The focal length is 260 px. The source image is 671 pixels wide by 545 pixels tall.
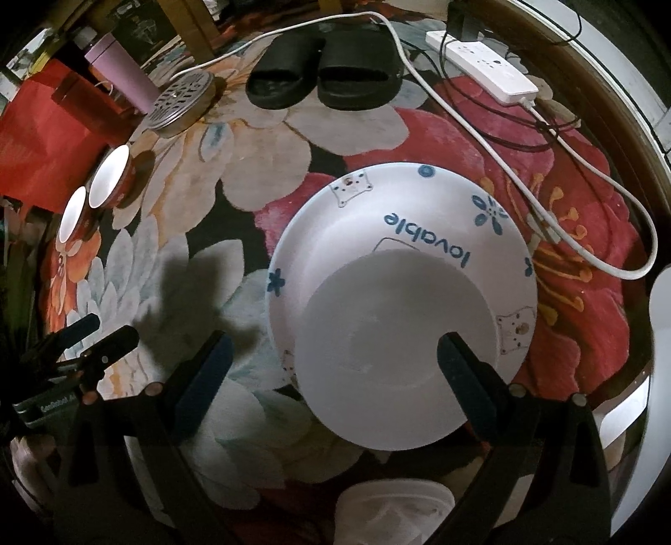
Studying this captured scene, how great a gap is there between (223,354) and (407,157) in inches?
9.40

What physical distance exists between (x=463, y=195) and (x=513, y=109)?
0.233 m

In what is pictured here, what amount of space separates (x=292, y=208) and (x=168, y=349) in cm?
20.6

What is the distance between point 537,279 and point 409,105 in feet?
0.783

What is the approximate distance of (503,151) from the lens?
0.222 metres

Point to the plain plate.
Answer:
(394, 352)

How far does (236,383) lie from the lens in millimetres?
214

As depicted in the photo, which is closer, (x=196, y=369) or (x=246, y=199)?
(x=196, y=369)

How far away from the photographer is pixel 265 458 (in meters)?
0.188

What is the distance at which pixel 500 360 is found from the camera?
141mm

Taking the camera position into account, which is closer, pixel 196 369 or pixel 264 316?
pixel 196 369

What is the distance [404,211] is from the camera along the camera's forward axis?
0.612ft

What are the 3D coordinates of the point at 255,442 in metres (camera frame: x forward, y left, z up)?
(0.196, 0.072, -0.167)

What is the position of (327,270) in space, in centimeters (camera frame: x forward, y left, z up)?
(19.1, 0.3, -0.2)

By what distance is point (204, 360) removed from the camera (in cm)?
8.5

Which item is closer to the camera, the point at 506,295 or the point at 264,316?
the point at 506,295

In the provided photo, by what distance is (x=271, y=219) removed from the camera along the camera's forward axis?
24.6 centimetres

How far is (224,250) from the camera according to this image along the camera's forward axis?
0.812 ft
